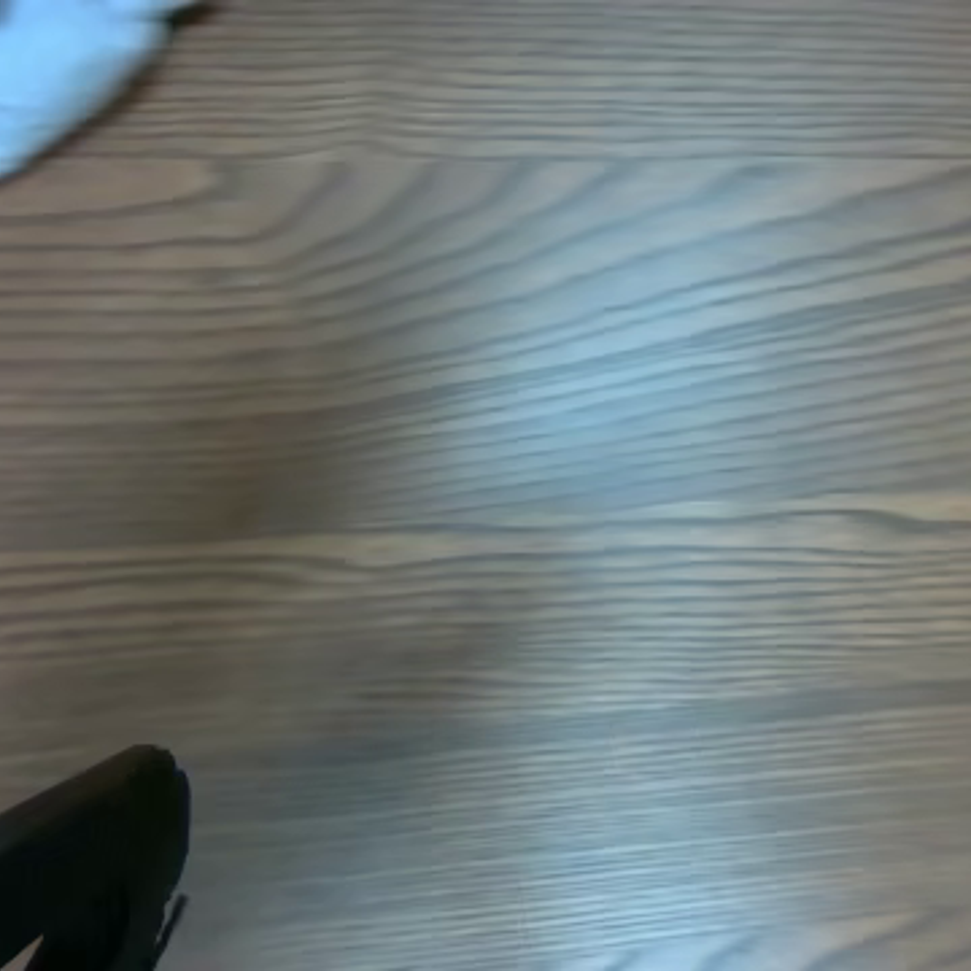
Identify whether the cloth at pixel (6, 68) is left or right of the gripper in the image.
left
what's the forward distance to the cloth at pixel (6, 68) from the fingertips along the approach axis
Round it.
approximately 19 cm
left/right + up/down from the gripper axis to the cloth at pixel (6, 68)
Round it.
left by 16 cm and up by 7 cm
